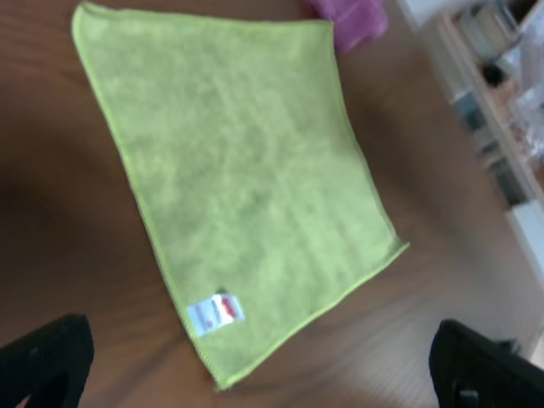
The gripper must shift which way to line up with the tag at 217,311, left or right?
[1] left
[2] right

1

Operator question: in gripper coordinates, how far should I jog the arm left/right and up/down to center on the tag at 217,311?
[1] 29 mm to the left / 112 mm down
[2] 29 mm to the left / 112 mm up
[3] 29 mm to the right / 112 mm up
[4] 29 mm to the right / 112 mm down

1

